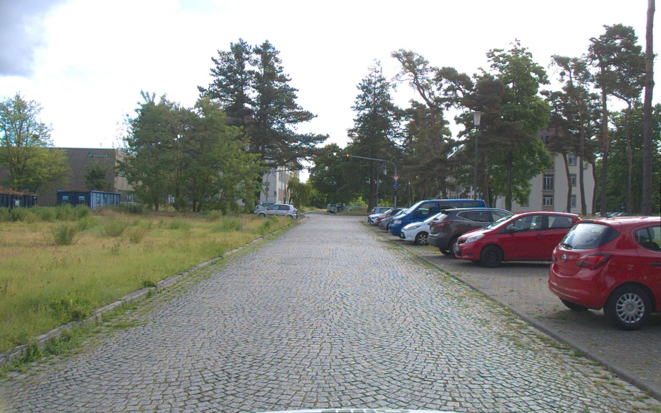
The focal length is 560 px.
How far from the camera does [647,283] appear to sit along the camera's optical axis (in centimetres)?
754

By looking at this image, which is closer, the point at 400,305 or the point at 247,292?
the point at 400,305

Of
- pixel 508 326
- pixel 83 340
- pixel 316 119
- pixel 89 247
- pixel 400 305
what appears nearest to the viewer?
pixel 83 340

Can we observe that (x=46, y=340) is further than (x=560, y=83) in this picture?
No

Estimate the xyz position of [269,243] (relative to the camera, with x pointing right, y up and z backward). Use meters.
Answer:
(-2.92, -1.68, -24.35)

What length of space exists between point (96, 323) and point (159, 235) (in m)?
16.6

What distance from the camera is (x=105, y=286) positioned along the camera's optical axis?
9.13 meters

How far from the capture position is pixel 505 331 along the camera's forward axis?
24.6 feet

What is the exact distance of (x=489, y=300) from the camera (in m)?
10.1

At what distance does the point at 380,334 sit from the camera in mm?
6685

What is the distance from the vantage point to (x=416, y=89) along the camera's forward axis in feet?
215

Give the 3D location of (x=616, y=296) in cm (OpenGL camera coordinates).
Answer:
(380, -121, -755)

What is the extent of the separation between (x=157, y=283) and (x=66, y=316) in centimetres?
342

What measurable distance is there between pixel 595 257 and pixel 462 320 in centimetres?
204

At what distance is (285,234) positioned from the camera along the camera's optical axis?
3094cm

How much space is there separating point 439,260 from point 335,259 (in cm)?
372

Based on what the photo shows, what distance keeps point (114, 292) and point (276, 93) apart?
59582mm

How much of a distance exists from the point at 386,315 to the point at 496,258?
7.95 metres

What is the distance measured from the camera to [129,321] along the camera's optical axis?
7.88 m

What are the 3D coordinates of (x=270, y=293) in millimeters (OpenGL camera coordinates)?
(-1153, -1530, -9838)

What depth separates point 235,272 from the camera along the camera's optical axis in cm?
1301

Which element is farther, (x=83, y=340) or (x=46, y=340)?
(x=83, y=340)

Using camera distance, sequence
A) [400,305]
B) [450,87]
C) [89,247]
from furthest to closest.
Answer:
1. [450,87]
2. [89,247]
3. [400,305]
